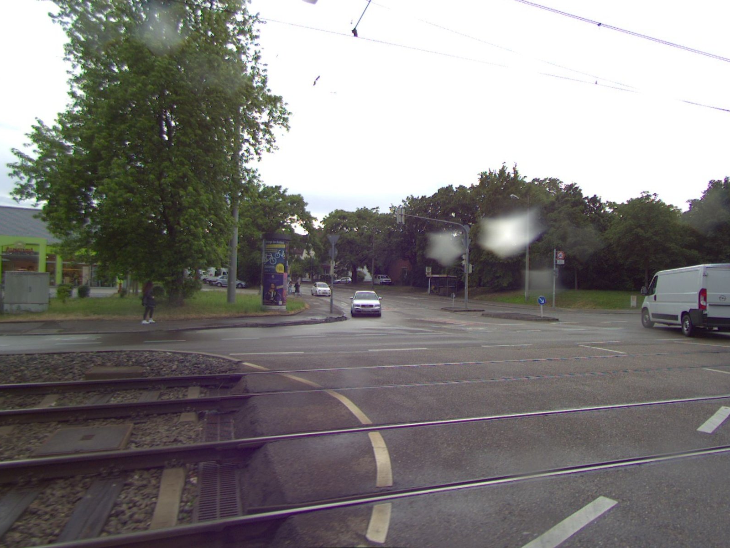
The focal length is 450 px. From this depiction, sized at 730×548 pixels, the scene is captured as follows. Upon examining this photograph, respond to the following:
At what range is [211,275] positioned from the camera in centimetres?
6449

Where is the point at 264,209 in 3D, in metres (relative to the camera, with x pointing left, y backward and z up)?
(14.44, -64.40, 8.86)

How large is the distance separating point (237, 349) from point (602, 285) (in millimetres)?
44180

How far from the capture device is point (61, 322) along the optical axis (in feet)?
49.5

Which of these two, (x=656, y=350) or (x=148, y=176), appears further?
(x=148, y=176)

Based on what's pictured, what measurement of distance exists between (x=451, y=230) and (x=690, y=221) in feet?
85.1

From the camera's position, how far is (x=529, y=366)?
808 cm

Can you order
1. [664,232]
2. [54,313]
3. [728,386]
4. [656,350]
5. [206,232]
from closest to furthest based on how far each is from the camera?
1. [728,386]
2. [656,350]
3. [54,313]
4. [206,232]
5. [664,232]

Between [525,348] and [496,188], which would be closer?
[525,348]

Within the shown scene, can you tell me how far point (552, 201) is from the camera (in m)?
50.1

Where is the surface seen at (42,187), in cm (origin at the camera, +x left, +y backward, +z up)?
(1180, -1640, 304)

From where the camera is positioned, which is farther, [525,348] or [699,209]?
[699,209]

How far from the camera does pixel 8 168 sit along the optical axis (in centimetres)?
1624

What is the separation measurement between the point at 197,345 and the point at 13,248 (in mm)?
45348

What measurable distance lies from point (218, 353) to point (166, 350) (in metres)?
0.94

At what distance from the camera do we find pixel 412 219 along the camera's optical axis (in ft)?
202

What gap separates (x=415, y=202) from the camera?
5985cm

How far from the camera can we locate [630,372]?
7663 millimetres

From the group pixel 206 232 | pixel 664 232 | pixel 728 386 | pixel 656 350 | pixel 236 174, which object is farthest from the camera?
pixel 664 232

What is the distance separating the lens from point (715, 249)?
1429 inches

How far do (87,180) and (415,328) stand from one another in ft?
43.2

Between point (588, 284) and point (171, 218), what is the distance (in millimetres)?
41128

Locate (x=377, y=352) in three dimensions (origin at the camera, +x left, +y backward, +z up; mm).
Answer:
(-253, -9321, -1565)
